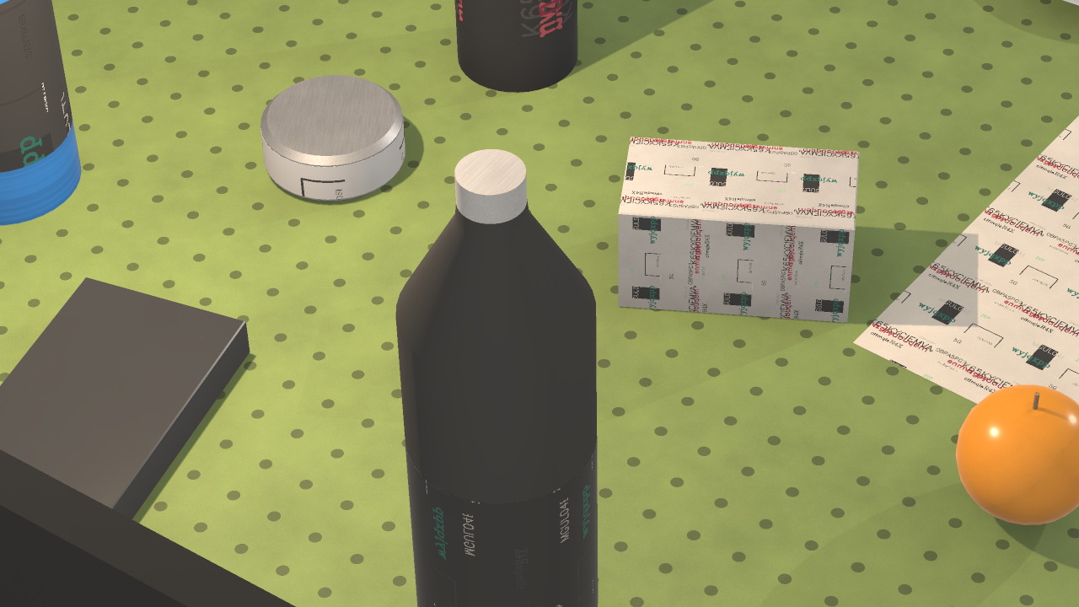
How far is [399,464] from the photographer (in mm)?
1419

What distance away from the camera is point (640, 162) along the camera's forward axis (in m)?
1.49

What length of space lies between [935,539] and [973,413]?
69 mm

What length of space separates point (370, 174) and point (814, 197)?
0.895 ft

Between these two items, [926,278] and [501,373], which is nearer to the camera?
[501,373]

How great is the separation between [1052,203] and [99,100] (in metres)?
0.59

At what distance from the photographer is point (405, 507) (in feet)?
4.58

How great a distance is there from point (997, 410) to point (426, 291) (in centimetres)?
35.6

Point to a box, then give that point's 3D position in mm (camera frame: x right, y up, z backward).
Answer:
(738, 229), at (109, 40, -1456)

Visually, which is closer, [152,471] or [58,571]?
[58,571]

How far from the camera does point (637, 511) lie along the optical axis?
54.76 inches

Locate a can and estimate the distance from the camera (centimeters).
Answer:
(333, 137), 156.7 centimeters

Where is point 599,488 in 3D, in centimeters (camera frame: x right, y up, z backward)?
(3.2, -9.8, -140.3)

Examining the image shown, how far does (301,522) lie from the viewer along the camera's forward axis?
139.0 centimetres

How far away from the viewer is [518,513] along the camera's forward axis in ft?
3.91

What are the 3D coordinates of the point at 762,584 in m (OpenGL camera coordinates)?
(0.113, -0.143, -1.352)

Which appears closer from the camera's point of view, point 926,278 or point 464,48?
point 926,278

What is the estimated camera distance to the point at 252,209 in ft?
5.17

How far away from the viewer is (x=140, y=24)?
5.613ft
